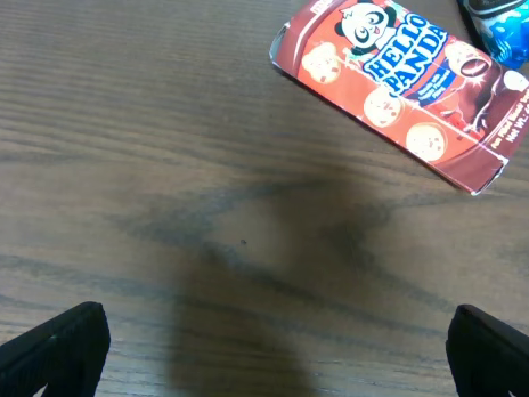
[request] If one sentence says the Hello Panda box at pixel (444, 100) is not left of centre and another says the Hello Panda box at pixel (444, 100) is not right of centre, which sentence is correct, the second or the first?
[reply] the first
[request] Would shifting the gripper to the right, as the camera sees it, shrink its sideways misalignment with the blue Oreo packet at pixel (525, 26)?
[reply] yes
